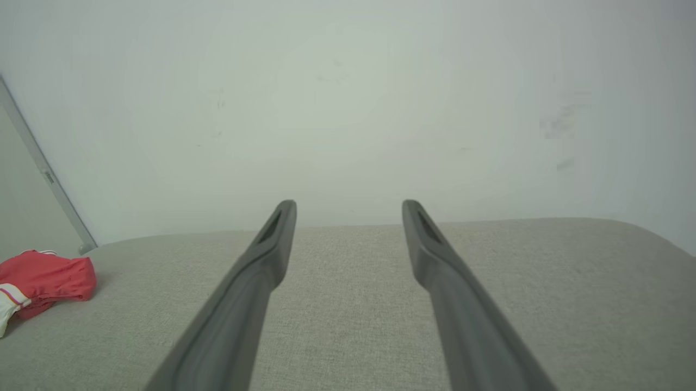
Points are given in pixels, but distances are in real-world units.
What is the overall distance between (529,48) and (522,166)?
233mm

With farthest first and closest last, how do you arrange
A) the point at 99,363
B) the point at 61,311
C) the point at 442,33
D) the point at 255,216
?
the point at 255,216
the point at 442,33
the point at 61,311
the point at 99,363

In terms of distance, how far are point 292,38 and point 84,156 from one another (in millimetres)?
753

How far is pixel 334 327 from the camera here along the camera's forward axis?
11.08 inches

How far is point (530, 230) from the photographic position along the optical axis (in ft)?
1.307

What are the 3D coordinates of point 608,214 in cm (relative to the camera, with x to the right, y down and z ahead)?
(59.2, 4.8, 57.4)

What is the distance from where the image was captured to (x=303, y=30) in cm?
54.0

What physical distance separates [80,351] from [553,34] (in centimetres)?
86.7

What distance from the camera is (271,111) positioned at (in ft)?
2.030

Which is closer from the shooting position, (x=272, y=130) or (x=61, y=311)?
(x=61, y=311)

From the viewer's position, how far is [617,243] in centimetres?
34.1

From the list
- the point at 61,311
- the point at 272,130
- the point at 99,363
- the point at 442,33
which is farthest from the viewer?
the point at 272,130

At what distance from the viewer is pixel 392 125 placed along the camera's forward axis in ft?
1.913

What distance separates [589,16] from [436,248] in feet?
2.094

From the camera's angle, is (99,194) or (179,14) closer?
(179,14)

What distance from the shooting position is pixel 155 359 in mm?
276

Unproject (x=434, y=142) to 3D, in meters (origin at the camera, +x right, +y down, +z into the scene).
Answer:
(0.193, -0.112, 0.581)

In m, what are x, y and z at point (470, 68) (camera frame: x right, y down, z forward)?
(0.243, -0.245, 0.513)

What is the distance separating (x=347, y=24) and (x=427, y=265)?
0.567 metres

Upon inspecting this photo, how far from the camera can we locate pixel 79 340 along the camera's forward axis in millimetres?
316

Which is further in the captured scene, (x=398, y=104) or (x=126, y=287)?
(x=398, y=104)

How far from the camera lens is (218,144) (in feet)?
2.224

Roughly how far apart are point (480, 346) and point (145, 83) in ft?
2.791
